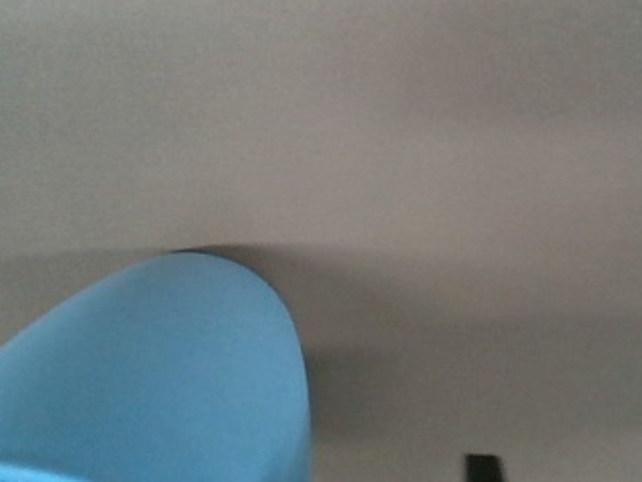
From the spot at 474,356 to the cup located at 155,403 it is 4.2in.
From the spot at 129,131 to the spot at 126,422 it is 3.7in.
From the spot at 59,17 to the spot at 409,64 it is 3.2in.
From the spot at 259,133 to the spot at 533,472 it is 4.9in.
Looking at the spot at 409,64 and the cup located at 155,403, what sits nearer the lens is the cup located at 155,403.
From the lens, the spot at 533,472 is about 8.8in away.
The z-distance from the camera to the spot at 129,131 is 7.8in.
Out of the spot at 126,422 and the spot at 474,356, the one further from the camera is the spot at 474,356.
